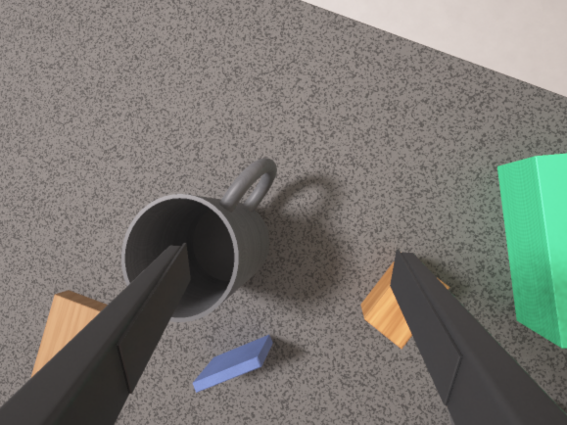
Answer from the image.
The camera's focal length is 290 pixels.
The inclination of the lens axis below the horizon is 80 deg.
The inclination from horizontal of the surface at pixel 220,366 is 89 deg.
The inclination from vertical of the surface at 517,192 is 0 deg.
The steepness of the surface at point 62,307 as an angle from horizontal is 0 deg.
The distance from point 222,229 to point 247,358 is 4 inches.
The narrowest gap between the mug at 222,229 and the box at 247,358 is 2 inches.
